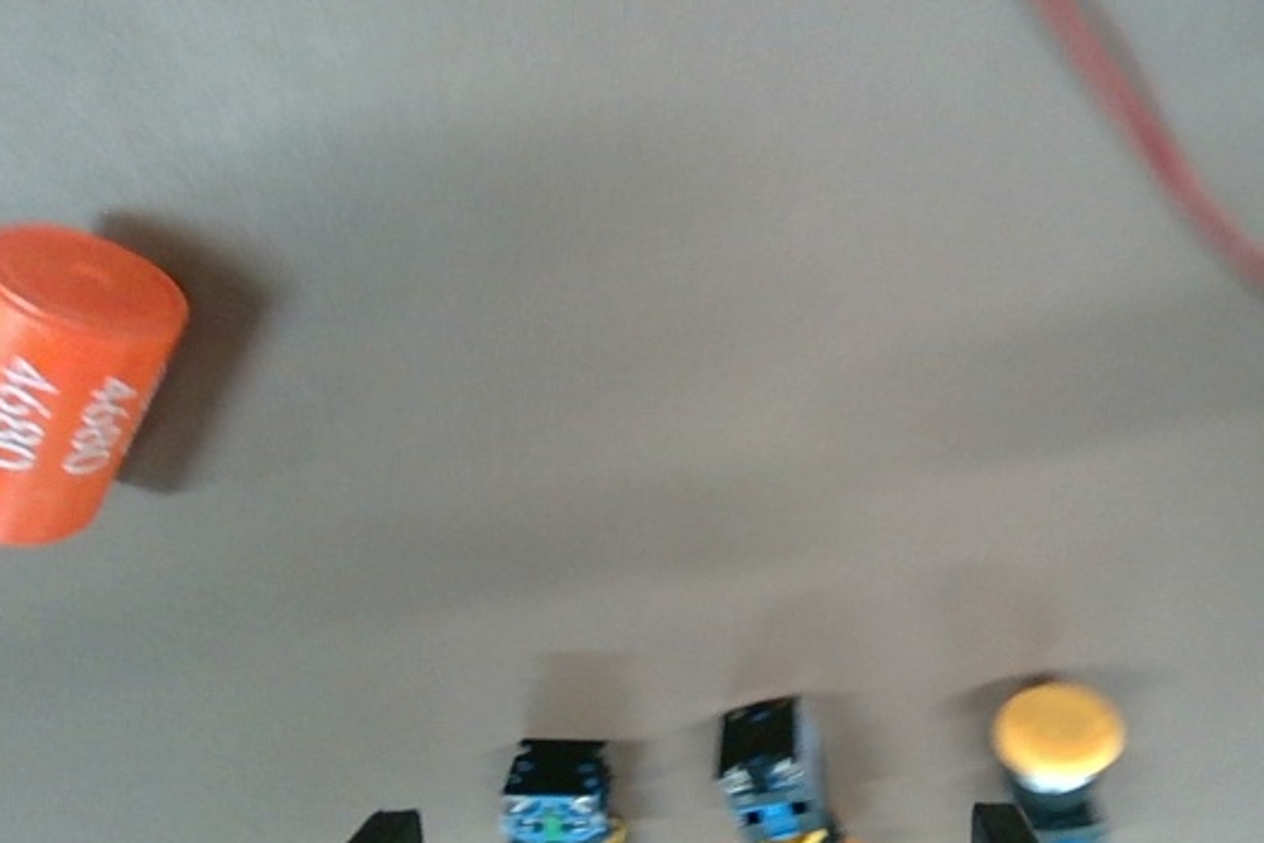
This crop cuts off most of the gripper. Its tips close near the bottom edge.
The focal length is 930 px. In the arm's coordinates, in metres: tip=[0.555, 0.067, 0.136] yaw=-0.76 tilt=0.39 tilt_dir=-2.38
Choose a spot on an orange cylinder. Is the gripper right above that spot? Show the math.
Orange cylinder: at (87, 322)
Spot straight below the gripper: (734, 461)
Offset right in the image: about -0.162 m
Offset up in the image: about 0.061 m
Image right, in the arm's axes = (cos(yaw), sin(yaw)) = (cos(-0.76), sin(-0.76)) = (0.725, -0.689)
Image up, in the arm's axes = (-sin(yaw), cos(yaw)) = (0.689, 0.725)
Move = offset right * image right + offset up * image up = -0.162 * (0.725, -0.689) + 0.061 * (0.689, 0.725) = (-0.075, 0.156) m
New position = tip + move = (0.555, 0.067) + (-0.075, 0.156) = (0.480, 0.223) m
Length of the move = sqrt((-0.075)^2 + 0.156^2) = 0.173 m
Lined up (within 0.02 m)? 0.173 >= 0.02, so no
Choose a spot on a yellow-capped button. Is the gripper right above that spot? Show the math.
Yellow-capped button: at (1059, 731)
Spot straight below the gripper: (734, 461)
Offset right in the image: about 0.106 m
Offset up in the image: about -0.088 m
Image right, in the arm's axes = (cos(yaw), sin(yaw)) = (cos(-0.76), sin(-0.76)) = (0.725, -0.689)
Image up, in the arm's axes = (-sin(yaw), cos(yaw)) = (0.689, 0.725)
Move = offset right * image right + offset up * image up = 0.106 * (0.725, -0.689) + (-0.088) * (0.689, 0.725) = (0.016, -0.137) m
New position = tip + move = (0.555, 0.067) + (0.016, -0.137) = (0.571, -0.070) m
Length of the move = sqrt(0.016^2 + (-0.137)^2) = 0.138 m
Lined up (within 0.02 m)? 0.138 >= 0.02, so no
